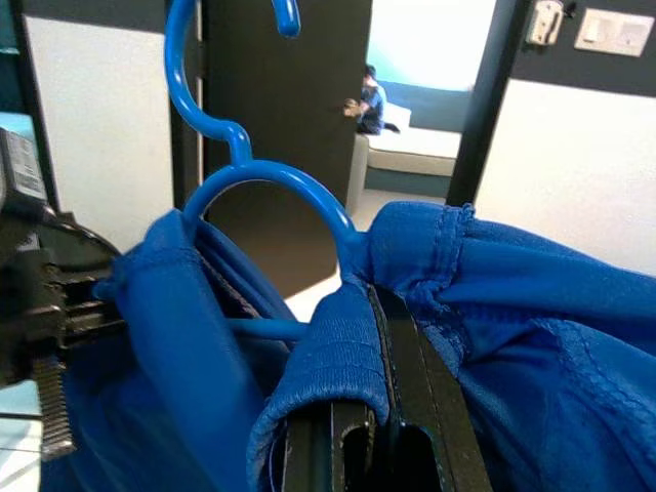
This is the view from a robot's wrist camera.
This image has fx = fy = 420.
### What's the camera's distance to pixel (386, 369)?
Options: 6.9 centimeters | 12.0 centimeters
6.9 centimeters

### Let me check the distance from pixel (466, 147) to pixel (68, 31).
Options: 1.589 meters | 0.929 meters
0.929 meters

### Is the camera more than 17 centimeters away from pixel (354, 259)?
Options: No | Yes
No

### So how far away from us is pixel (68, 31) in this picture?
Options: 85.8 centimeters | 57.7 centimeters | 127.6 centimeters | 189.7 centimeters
85.8 centimeters

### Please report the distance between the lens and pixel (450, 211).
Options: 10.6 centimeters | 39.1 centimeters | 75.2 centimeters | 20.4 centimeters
10.6 centimeters

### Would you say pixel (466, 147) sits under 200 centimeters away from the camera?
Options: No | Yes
Yes

